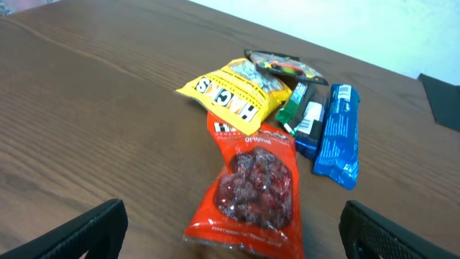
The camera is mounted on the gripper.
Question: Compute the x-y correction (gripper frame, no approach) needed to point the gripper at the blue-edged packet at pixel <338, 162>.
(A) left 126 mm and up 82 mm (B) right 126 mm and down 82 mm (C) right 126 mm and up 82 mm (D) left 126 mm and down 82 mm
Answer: (B)

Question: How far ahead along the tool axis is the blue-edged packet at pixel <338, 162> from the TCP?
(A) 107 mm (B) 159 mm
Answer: (B)

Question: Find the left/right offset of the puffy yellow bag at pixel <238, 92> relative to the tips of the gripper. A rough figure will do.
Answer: right 9 mm

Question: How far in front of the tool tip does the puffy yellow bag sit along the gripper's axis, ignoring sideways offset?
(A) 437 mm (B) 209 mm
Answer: (B)

